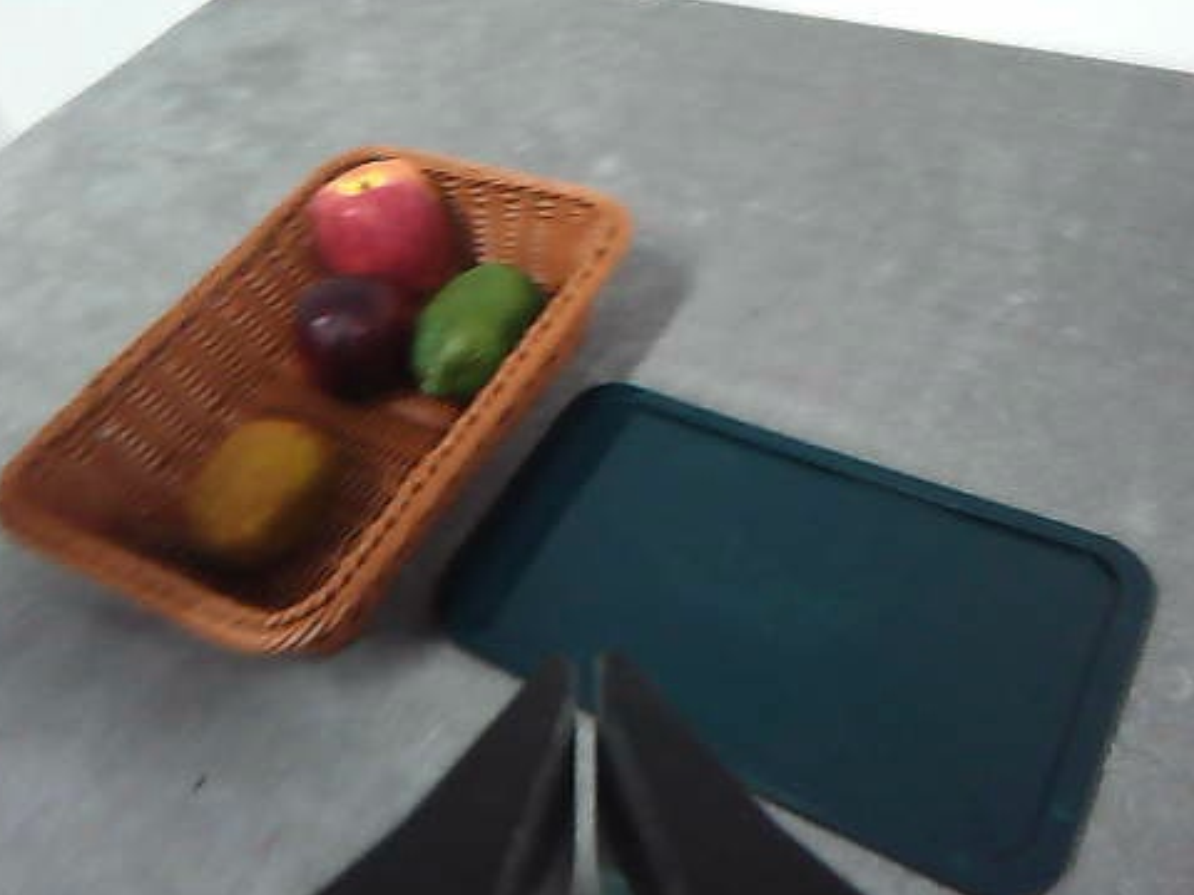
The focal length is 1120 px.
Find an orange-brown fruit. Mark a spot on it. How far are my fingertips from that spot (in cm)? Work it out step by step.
Where the fingertips would meet: pixel (588, 691), depth: about 12.3 cm
Orange-brown fruit: pixel (257, 481), depth: about 48.2 cm
Ahead = object depth - fingertip depth = 48.2 - 12.3 = 35.9 cm
Right of the fingertips: about -13.9 cm
Down from the fingertips: about -0.4 cm
Total distance = sqrt(ahead^2 + right^2 + down^2) = sqrt(35.9^2 + (-13.9)^2 + (-0.4)^2) = 38.5 cm
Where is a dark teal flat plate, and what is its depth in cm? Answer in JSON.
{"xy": [809, 625], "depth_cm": 45.9}
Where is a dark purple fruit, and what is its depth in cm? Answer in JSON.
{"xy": [356, 326], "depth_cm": 53.3}
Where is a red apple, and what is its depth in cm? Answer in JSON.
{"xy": [381, 217], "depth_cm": 56.2}
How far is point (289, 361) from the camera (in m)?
0.60
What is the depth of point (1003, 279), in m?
0.58
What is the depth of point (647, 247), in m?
0.64
